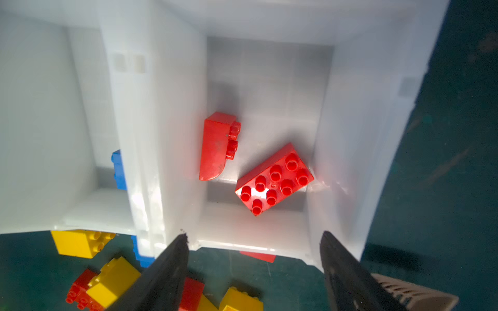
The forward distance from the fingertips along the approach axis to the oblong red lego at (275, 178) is 6 centimetres.
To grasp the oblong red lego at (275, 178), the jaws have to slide right.
